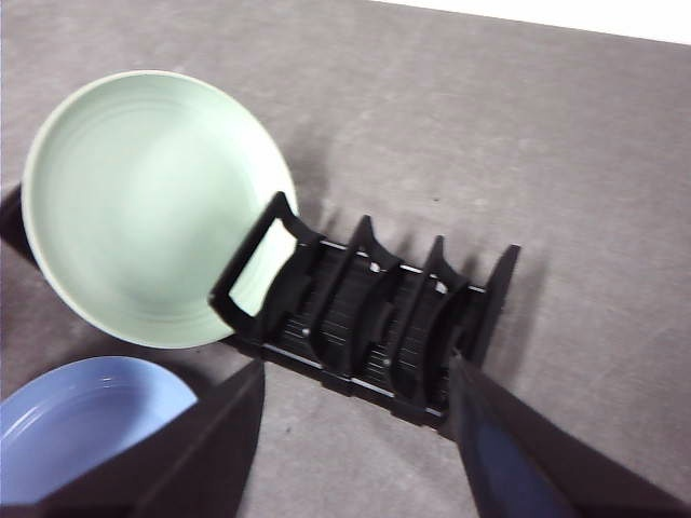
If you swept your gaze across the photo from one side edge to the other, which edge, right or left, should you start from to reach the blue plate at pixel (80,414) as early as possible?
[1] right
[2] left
2
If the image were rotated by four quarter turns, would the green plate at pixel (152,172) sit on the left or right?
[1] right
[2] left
2
